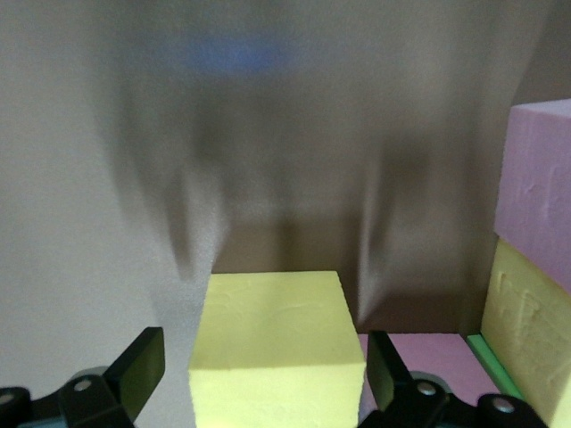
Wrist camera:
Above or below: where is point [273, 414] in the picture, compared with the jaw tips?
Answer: below
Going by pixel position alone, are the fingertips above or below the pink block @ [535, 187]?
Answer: below
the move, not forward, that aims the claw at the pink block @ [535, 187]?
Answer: right by 4.2 inches, up by 3.0 inches
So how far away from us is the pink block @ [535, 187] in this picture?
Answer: 5.2 inches
